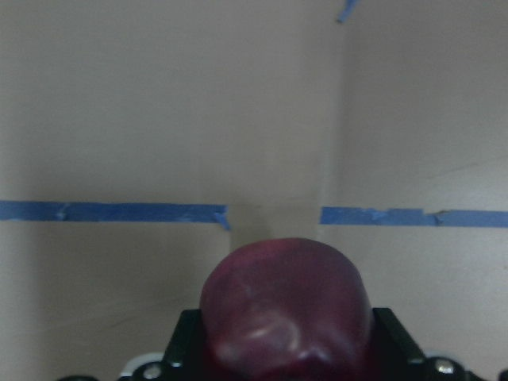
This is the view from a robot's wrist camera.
lens-to-dark maroon apple distance:
14 centimetres.
Image up/down needed from the gripper's centerline for the dark maroon apple:
Up.
